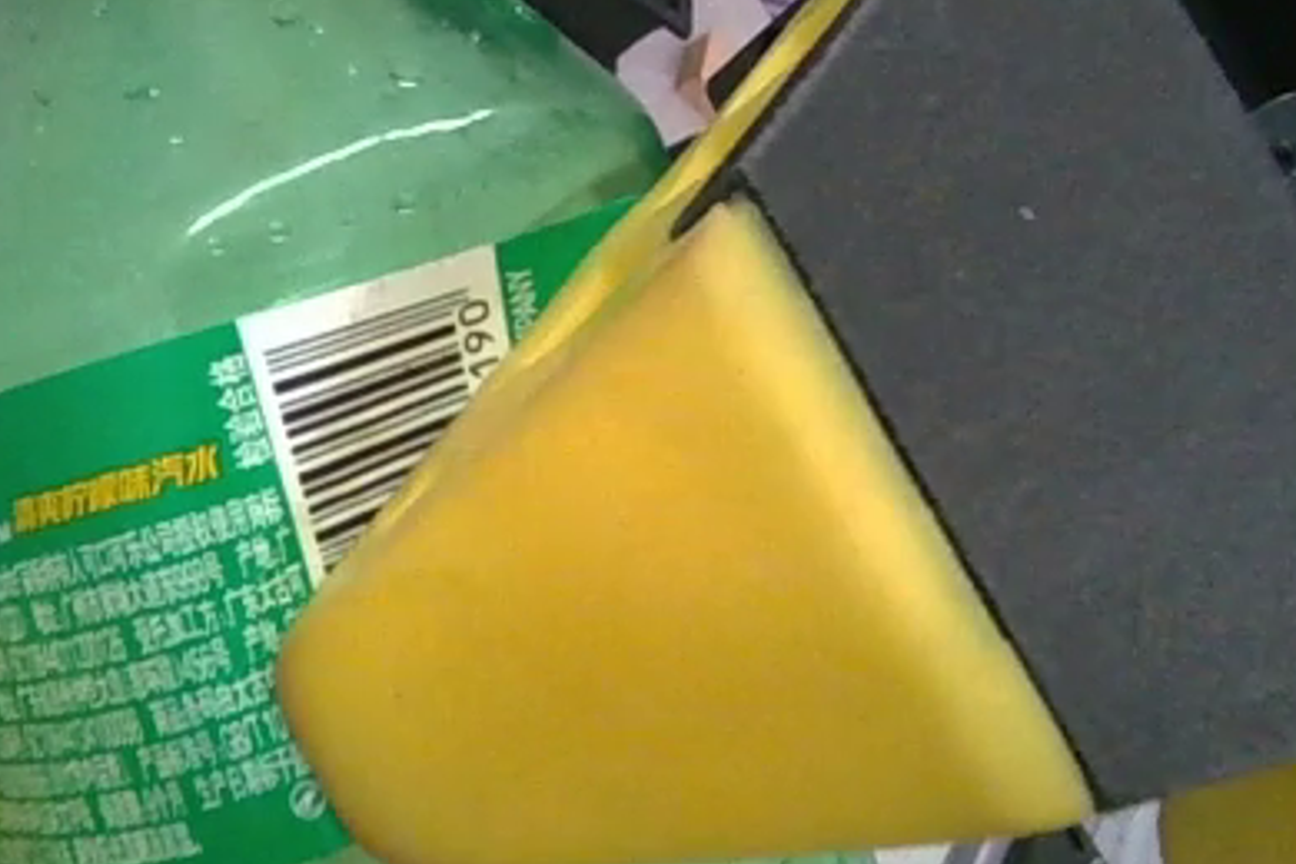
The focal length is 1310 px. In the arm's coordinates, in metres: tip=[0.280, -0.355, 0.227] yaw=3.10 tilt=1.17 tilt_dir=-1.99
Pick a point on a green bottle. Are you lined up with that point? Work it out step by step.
Green bottle: at (250, 184)
Spot straight below the gripper: (540, 783)
Gap right in the picture ≈ -0.034 m
Gap up in the picture ≈ 0.029 m
Picture right, in the arm's axes = (cos(yaw), sin(yaw)) = (cos(3.10), sin(3.10)) = (-0.999, 0.042)
Picture up, in the arm's axes = (-sin(yaw), cos(yaw)) = (-0.042, -0.999)
Move = gap right × picture right + gap up × picture up = -0.034 × (-0.999, 0.042) + 0.029 × (-0.042, -0.999) = (0.033, -0.030) m
Target = tip + move = (0.280, -0.355) + (0.033, -0.030) = (0.313, -0.385) m
Distance to move = √(0.033² + (-0.030)²) = 0.045 m
Lined up (within 0.02 m)? 0.045 ≥ 0.02, so no
